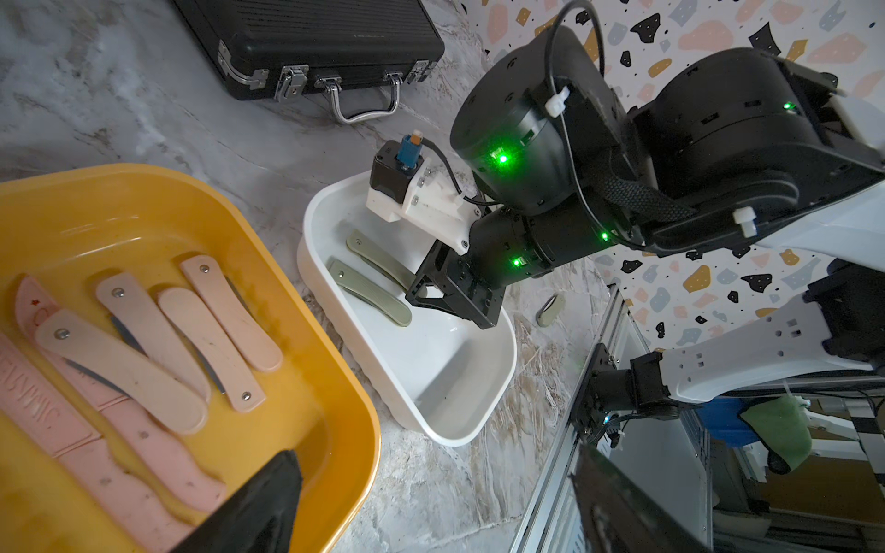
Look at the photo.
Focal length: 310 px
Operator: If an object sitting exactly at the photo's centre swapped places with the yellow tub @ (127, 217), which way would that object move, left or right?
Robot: Left.
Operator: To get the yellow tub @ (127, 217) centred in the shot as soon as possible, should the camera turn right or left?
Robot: Left.
